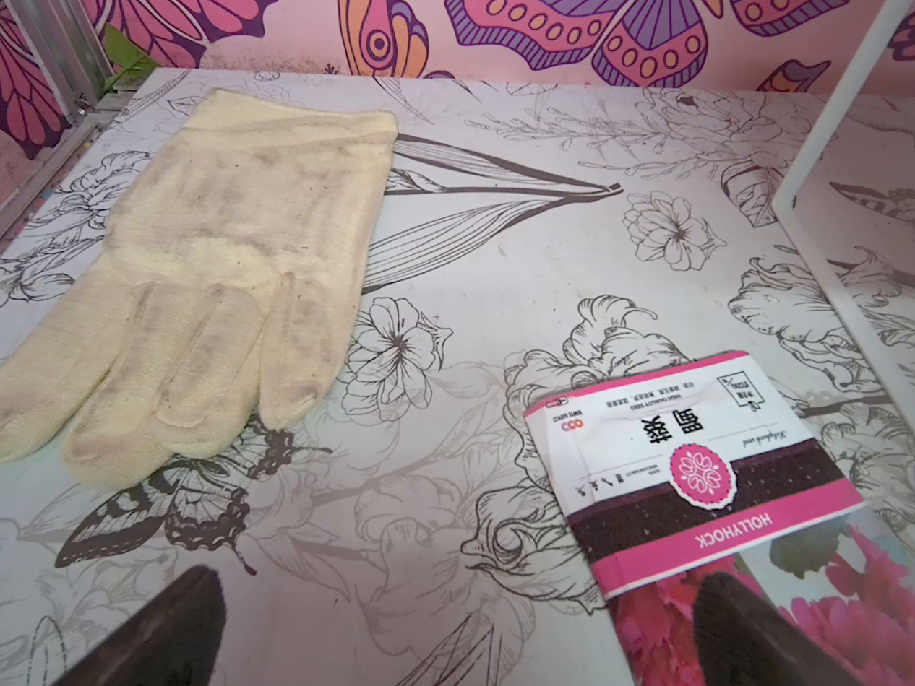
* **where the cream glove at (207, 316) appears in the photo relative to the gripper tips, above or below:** above
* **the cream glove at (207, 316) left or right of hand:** left
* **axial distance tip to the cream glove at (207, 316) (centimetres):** 13
